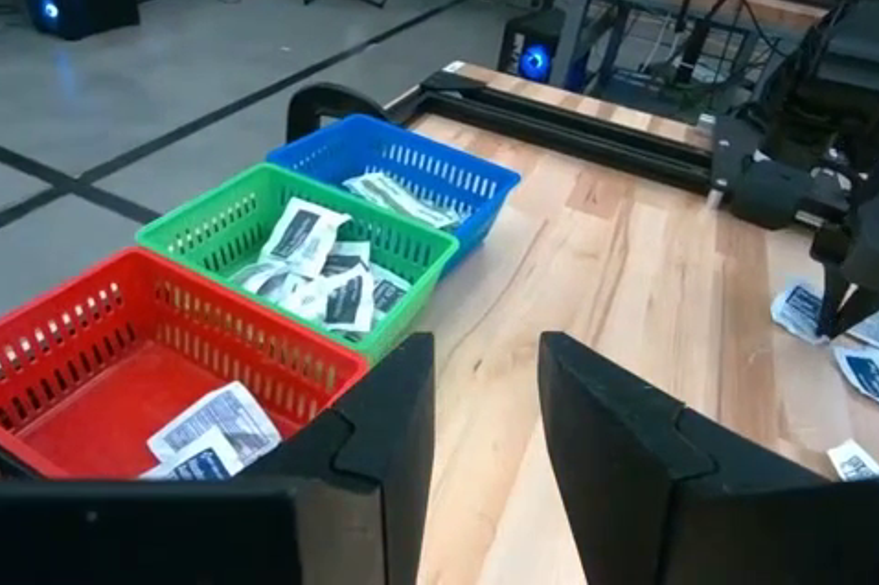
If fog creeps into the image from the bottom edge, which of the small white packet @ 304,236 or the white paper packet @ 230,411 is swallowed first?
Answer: the white paper packet
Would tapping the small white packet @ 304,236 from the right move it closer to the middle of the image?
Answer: no
